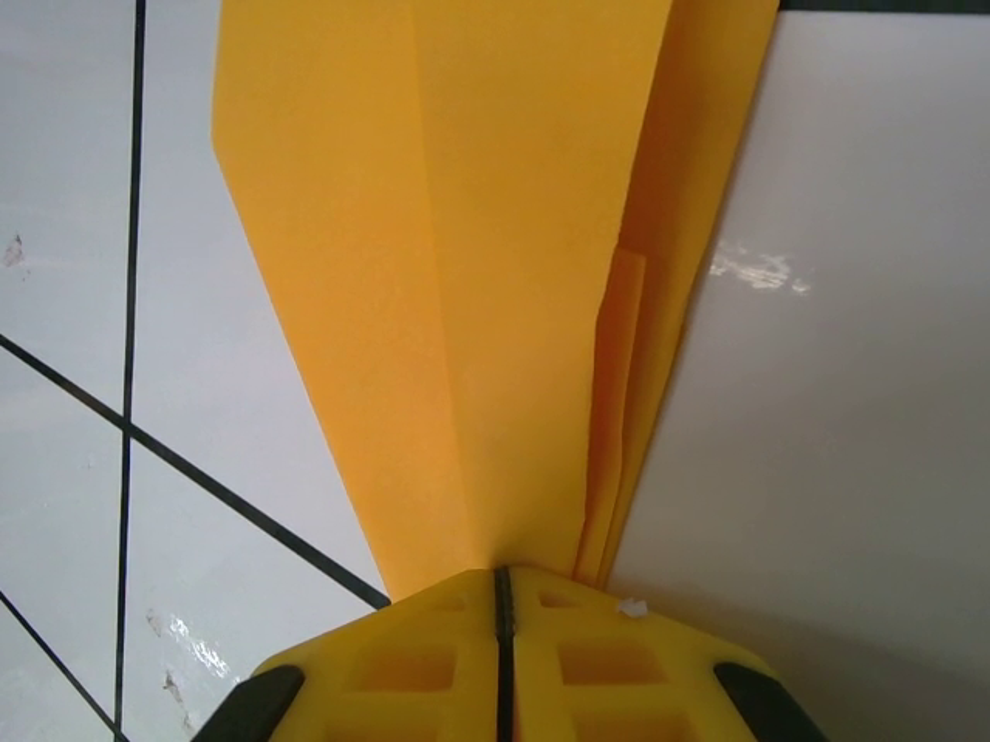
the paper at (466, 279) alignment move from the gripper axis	0.6 cm left, 4.6 cm up
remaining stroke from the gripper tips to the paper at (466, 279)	1.7 cm
